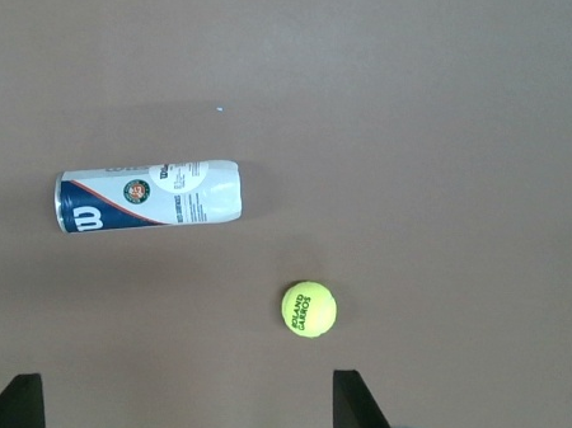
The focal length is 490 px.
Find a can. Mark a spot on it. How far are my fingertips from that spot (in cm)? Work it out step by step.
Where the fingertips would meet: pixel (189, 379), depth ≈ 16.4 cm
Can: pixel (188, 192), depth ≈ 55.6 cm
Ahead = object depth − fingertip depth = 55.6 − 16.4 = 39.2 cm
Right of the fingertips ≈ -2.6 cm
Down from the fingertips ≈ -6.8 cm
Distance = √(ahead² + right² + down²) = √(39.2² + (-2.6)² + (-6.8)²) = 39.9 cm
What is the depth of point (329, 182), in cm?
62.7
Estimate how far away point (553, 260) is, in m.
0.649
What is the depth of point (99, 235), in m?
0.639
